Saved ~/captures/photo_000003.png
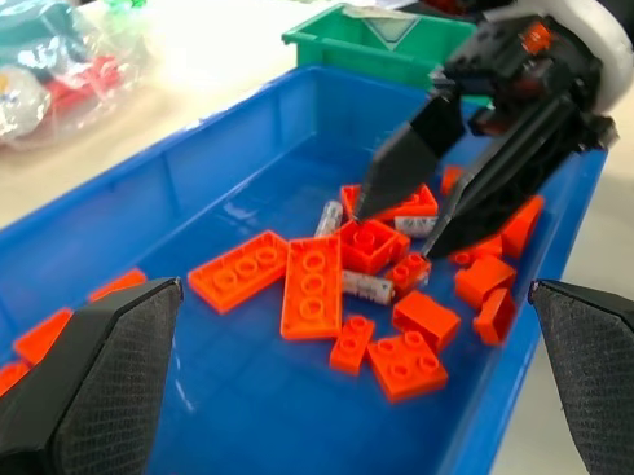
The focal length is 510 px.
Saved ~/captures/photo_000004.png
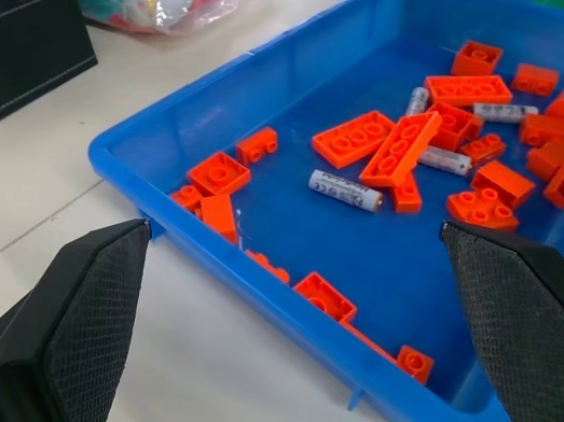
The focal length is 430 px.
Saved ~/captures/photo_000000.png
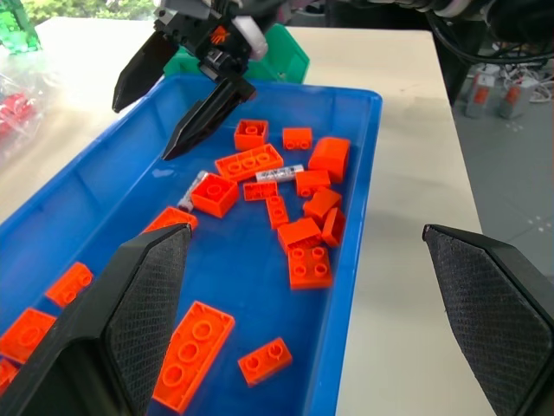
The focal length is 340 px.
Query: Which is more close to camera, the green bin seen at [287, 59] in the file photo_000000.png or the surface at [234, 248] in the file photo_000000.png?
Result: the surface at [234, 248] in the file photo_000000.png
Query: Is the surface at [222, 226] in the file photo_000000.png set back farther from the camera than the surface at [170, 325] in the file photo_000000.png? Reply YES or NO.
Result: YES
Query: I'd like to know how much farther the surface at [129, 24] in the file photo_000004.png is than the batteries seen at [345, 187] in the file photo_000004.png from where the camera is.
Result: about 13.9 centimetres
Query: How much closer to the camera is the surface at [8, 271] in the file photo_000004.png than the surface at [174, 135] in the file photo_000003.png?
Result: 7.0 centimetres
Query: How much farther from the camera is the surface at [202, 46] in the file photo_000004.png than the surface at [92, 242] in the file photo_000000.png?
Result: 12.8 centimetres
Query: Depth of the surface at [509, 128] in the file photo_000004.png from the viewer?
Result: about 31.2 centimetres
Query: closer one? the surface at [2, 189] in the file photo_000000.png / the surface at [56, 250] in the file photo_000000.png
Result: the surface at [56, 250] in the file photo_000000.png
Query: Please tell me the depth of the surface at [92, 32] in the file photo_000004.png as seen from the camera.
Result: about 41.5 centimetres
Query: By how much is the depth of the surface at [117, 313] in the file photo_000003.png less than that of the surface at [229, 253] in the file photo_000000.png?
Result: 18.3 centimetres
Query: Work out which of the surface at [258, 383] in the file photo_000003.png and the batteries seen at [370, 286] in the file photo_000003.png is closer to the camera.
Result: the surface at [258, 383] in the file photo_000003.png
